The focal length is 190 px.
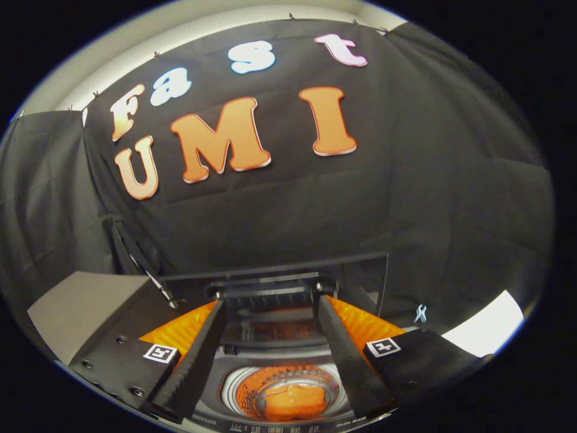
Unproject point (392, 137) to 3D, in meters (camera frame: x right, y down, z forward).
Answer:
(0.411, -0.350, 0.613)

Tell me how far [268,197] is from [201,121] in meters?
0.45

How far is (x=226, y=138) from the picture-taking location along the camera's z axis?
646mm

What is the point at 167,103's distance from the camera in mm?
582

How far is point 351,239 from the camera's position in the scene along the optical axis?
0.76 metres

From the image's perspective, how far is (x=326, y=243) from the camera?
768 millimetres

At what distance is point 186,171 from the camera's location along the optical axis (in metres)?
0.69

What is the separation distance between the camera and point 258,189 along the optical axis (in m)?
0.71

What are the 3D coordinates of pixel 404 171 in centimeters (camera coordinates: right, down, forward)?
(46.6, -20.3, 64.7)

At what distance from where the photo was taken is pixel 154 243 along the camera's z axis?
3.029ft

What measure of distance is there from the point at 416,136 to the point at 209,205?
93.4 cm

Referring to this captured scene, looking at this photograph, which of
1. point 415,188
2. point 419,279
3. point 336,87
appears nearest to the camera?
point 336,87

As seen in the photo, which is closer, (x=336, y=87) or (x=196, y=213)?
(x=336, y=87)

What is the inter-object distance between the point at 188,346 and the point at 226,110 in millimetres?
790

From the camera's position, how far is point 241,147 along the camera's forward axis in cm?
65.9

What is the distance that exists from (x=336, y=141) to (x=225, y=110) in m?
0.44

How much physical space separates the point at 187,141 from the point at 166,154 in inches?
4.98

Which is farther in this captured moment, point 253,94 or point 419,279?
point 419,279

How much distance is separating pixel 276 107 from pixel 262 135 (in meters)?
0.14

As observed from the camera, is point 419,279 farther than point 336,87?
Yes

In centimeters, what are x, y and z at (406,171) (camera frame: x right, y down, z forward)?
(47.2, -20.3, 64.7)

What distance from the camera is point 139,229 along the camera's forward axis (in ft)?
2.84

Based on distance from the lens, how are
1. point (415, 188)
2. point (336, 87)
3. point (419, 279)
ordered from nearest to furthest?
point (336, 87), point (415, 188), point (419, 279)
